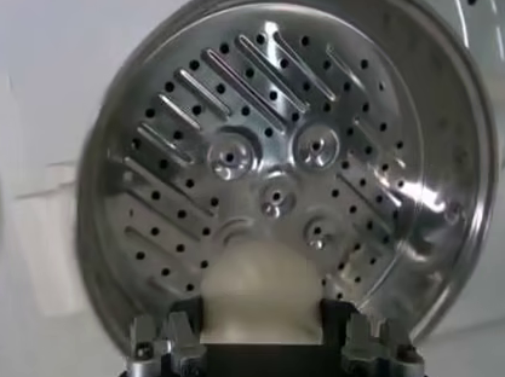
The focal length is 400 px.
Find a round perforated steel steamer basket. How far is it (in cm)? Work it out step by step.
Position in the image: (293, 128)
Endpoints: (80, 173), (497, 155)
Span in pixels = √((497 - 80)² + (173 - 155)²) = 417 px
Real span ≈ 29.1 cm
Distance = focal length · real span / span in pixels = 400 · 29.1 / 417 = 27.9 cm
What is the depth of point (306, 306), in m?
0.225
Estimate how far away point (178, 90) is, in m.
0.279
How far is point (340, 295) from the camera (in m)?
0.369
